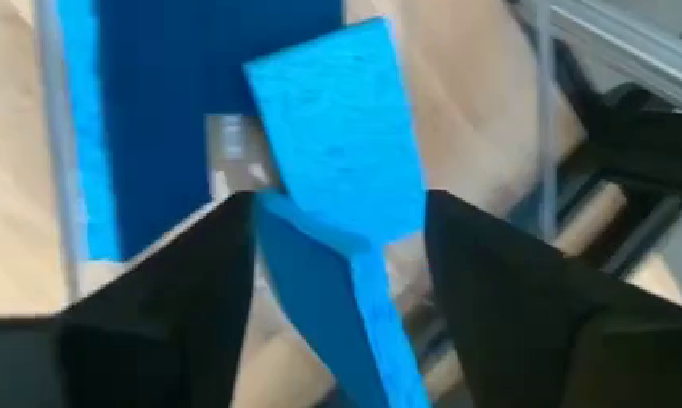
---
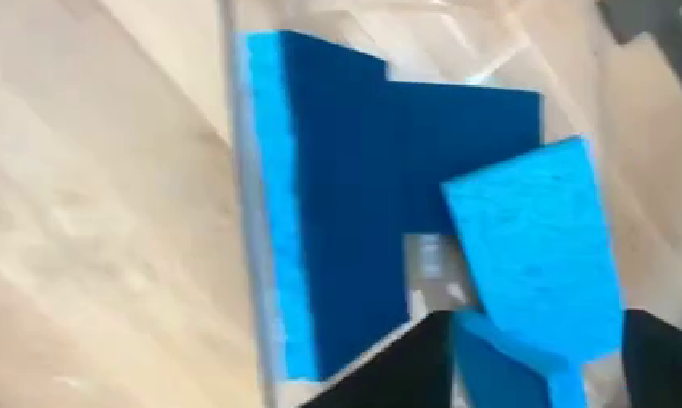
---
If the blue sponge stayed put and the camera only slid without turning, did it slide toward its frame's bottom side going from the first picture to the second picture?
No
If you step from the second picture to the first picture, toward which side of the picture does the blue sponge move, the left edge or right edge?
Left edge
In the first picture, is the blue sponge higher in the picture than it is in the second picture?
Yes
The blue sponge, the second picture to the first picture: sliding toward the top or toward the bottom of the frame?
Toward the top
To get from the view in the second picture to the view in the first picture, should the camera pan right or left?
Right
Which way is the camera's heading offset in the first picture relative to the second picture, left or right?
Right
